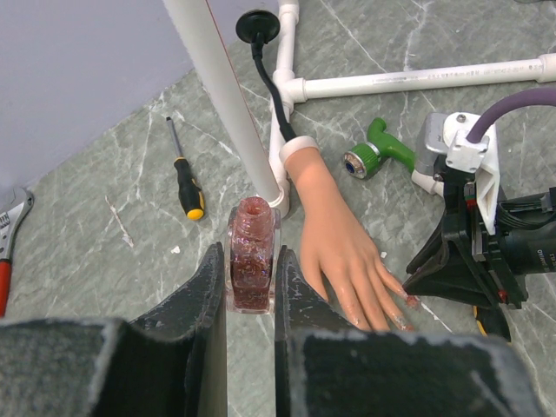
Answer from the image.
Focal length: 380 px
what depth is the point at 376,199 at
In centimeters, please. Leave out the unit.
46.1
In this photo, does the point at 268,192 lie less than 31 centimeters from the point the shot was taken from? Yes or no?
no
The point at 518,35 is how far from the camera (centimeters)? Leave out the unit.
52.8
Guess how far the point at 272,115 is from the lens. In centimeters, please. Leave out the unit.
52.2
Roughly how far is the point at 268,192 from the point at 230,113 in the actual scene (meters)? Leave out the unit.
0.133
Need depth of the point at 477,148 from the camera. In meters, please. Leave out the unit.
0.215
